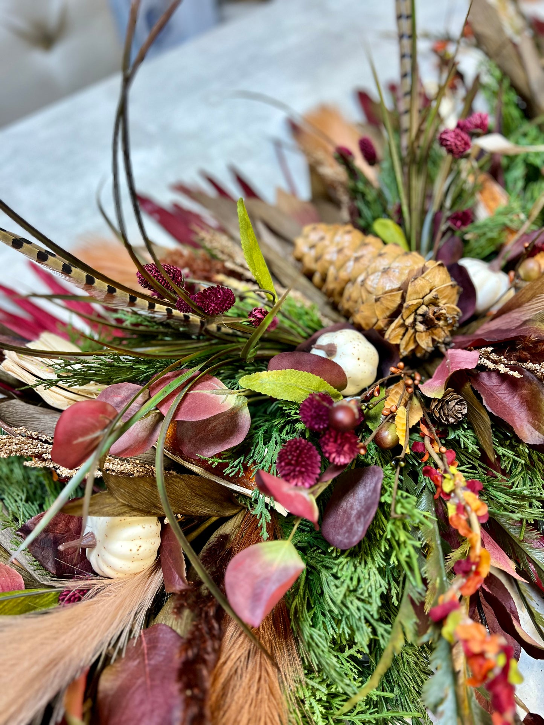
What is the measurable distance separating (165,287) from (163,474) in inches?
5.5

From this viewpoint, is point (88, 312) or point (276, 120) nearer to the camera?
point (88, 312)

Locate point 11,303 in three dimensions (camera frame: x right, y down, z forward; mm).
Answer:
(-383, -87, 780)

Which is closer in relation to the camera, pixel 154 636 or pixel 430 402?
pixel 154 636

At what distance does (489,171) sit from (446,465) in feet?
1.71

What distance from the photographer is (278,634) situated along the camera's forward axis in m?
0.40

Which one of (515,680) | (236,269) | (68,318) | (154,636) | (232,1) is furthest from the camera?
(232,1)

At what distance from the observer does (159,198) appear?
3.12 ft

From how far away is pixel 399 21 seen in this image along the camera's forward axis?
0.56 meters

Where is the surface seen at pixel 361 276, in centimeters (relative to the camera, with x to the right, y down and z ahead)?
(9, -8, 52)

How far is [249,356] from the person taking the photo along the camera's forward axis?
1.43 feet

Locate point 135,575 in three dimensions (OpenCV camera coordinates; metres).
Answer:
(-0.11, 0.17, 0.41)

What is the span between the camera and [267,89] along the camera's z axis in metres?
1.14

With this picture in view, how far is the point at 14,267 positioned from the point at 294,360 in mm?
637

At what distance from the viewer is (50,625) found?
13.8 inches

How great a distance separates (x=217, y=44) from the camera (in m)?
1.28

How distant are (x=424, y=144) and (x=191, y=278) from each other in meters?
0.30

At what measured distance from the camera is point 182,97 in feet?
3.75

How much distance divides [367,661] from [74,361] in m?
0.35

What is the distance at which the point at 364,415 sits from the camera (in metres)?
0.44

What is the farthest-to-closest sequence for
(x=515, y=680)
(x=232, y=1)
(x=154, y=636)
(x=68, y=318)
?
(x=232, y=1)
(x=68, y=318)
(x=154, y=636)
(x=515, y=680)

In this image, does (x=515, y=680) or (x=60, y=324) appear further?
(x=60, y=324)

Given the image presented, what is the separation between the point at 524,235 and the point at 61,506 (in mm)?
513
